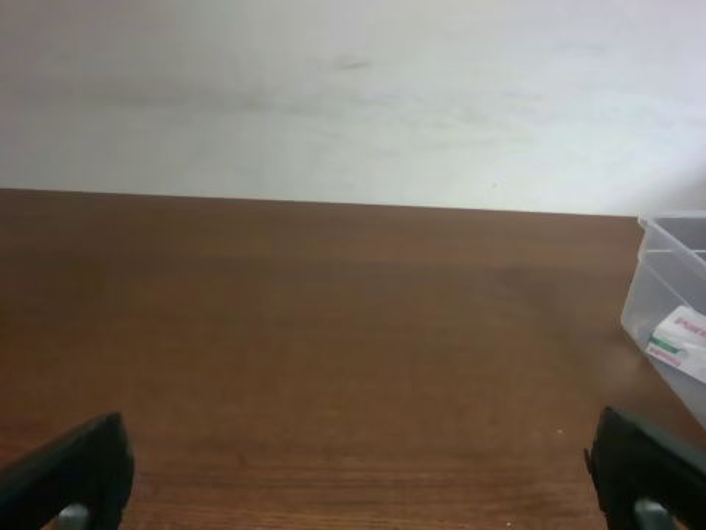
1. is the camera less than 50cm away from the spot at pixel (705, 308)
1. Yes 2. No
1
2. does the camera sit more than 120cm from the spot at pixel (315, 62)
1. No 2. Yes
1
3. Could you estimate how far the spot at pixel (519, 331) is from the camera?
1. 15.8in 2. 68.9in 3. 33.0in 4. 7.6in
1
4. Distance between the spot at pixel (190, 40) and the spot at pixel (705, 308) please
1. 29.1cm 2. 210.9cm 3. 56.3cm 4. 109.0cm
3
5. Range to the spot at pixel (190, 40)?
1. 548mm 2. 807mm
1
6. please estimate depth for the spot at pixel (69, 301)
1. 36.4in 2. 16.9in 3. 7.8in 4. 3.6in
2
